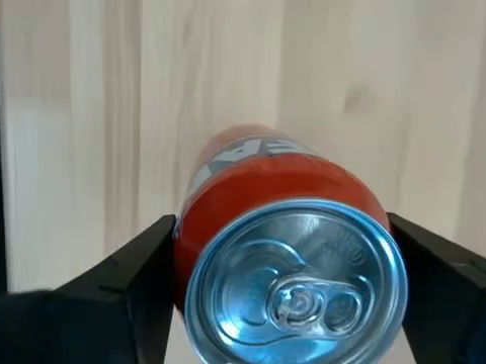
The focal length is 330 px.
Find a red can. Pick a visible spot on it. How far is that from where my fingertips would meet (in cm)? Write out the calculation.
Where the fingertips would meet: at (279, 237), depth: about 10.9 cm
Red can: at (260, 171), depth: about 8.2 cm
Forward = object depth - fingertip depth = 8.2 - 10.9 = -2.7 cm
Right of the fingertips: about -0.7 cm
Down from the fingertips: about -2.1 cm
Distance = sqrt(forward^2 + right^2 + down^2) = sqrt((-2.7)^2 + (-0.7)^2 + (-2.1)^2) = 3.5 cm
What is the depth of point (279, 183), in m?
0.079
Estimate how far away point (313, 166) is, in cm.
8.4
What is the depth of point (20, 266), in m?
0.233
